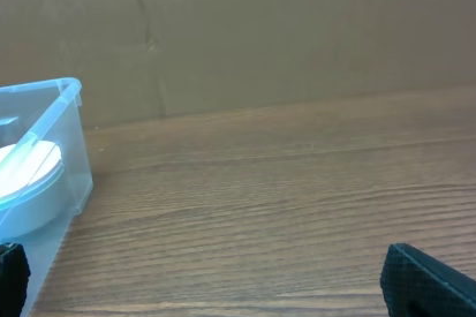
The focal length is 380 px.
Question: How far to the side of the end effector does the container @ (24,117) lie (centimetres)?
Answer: To line the gripper up with the container @ (24,117), it needs to move 21.8 centimetres left.

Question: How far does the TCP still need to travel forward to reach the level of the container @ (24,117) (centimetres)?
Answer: The fingertips would draw even with the container @ (24,117) after a forward move of 35.1 centimetres.

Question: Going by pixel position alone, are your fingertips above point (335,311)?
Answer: Yes.

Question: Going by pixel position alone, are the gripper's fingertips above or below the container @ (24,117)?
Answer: The gripper's fingertips appear below the container @ (24,117) in the picture.

